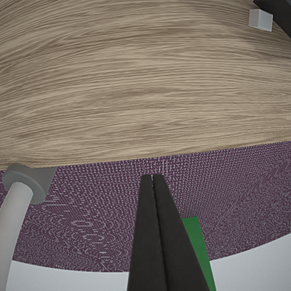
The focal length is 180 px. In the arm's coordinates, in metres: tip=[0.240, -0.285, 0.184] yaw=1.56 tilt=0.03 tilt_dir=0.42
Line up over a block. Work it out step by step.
Block: pixel (260, 20)
Spot straight below the gripper: (141, 103)
Offset right in the picture ≈ 0.127 m
Offset up in the picture ≈ 0.114 m
Picture right, in the arm's axes = (cos(yaw), sin(yaw)) = (cos(1.56), sin(1.56)) = (0.011, 1.000)
Picture up, in the arm's axes = (-sin(yaw), cos(yaw)) = (-1.000, 0.011)
Move = offset right * picture right + offset up * picture up = 0.127 * (0.011, 1.000) + 0.114 * (-1.000, 0.011) = (-0.113, 0.128) m
Goal = tip + move = (0.240, -0.285) + (-0.113, 0.128) = (0.127, -0.157) m
Distance to move = sqrt((-0.113)^2 + 0.128^2) = 0.171 m
Lined up before the move (within 0.02 m)? 0.171 >= 0.02, so no
